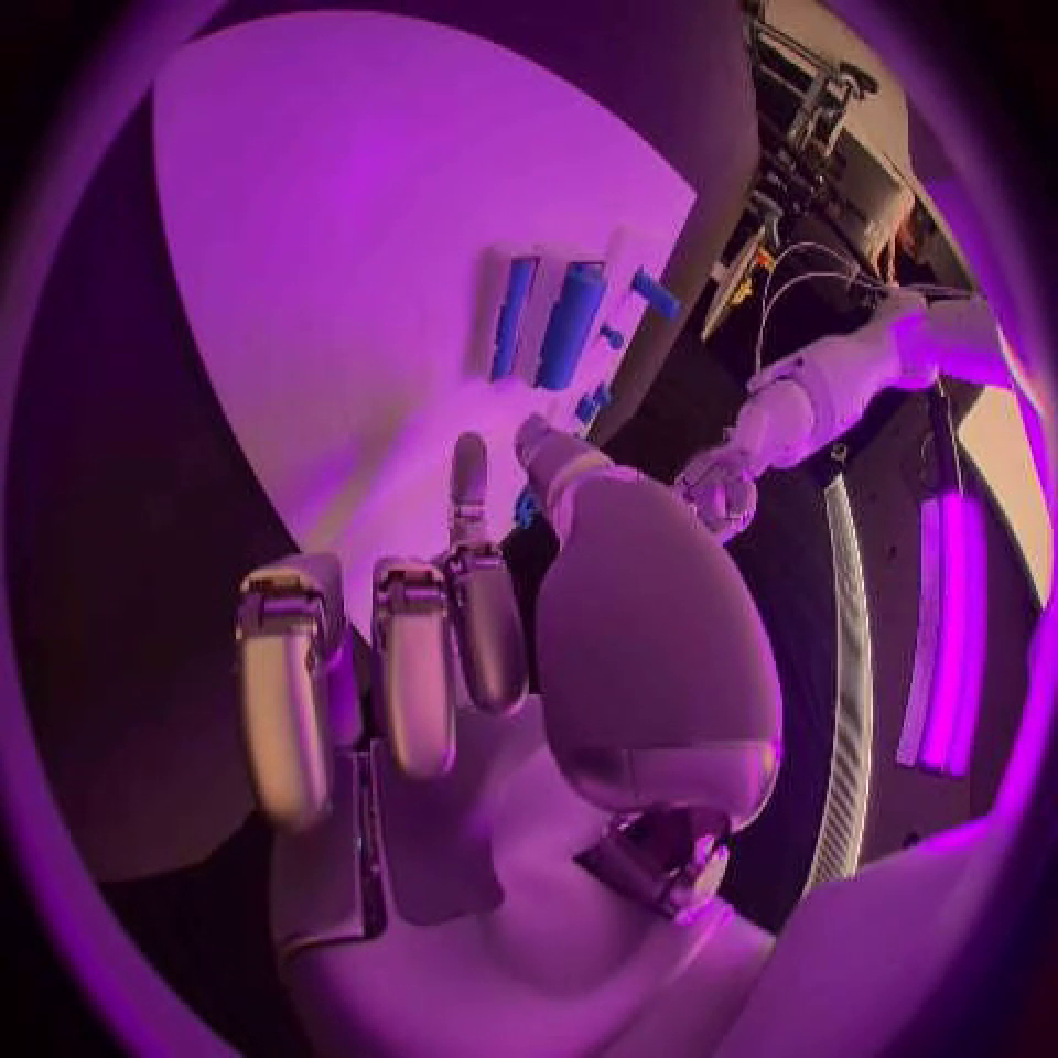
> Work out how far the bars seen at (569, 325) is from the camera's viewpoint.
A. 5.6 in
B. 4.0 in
A.
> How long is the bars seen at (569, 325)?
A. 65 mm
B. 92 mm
A.
